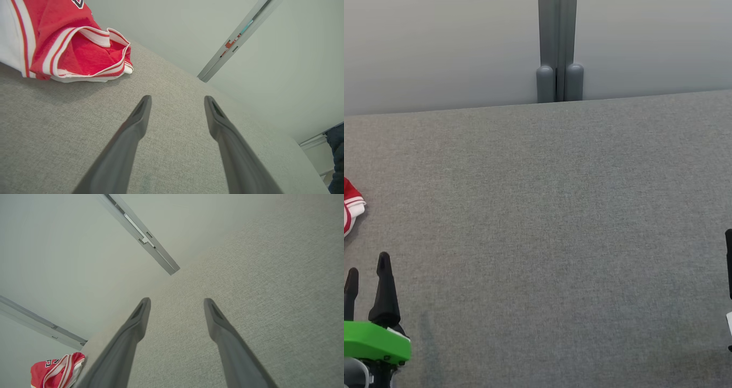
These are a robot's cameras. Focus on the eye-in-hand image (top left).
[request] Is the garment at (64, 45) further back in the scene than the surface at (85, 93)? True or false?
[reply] False
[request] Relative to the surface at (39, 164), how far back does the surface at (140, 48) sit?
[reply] 27.7 cm
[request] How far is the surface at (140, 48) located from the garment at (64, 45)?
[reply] 26.3 cm
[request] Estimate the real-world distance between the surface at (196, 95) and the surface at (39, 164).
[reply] 31.7 cm
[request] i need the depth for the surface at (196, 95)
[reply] 36.1 cm
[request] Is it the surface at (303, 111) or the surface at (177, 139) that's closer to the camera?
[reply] The surface at (177, 139)
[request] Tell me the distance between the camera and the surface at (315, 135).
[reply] 93.5 cm
